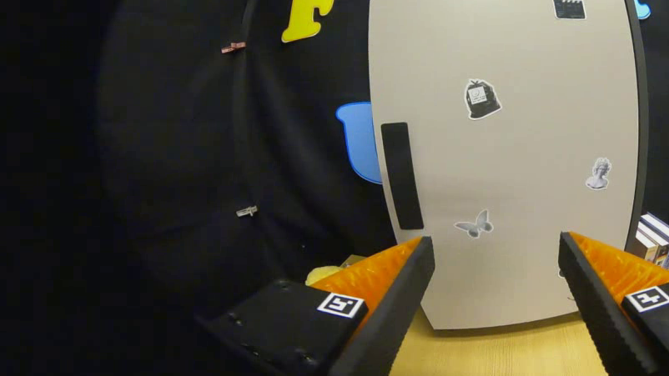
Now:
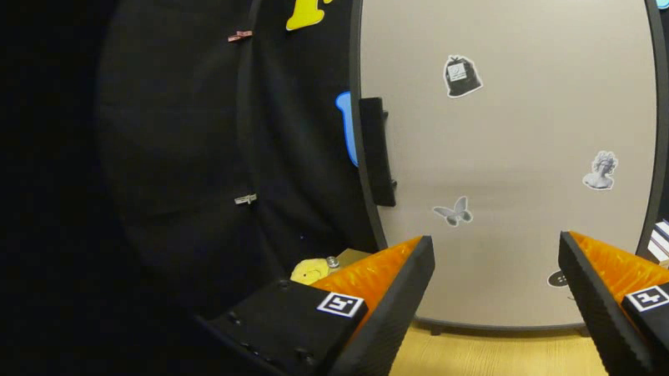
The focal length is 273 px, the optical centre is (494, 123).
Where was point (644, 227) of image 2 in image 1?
[631, 220]
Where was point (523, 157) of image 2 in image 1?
[535, 165]
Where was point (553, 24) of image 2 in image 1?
[558, 54]
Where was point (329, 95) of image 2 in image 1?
[329, 107]
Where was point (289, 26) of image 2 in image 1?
[284, 38]
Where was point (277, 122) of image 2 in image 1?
[275, 135]
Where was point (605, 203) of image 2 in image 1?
[600, 201]
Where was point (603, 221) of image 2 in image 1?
[601, 214]
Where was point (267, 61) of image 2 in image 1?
[262, 73]
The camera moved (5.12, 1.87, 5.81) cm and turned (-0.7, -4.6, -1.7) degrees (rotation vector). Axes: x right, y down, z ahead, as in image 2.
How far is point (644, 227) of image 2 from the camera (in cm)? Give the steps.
In image 1: (631, 220)
Lens distortion: too large to triangulate
Depth ≈ 29.4 cm
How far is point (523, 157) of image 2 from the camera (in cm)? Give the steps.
In image 1: (535, 165)
Lens distortion: too large to triangulate
Depth ≈ 30.0 cm
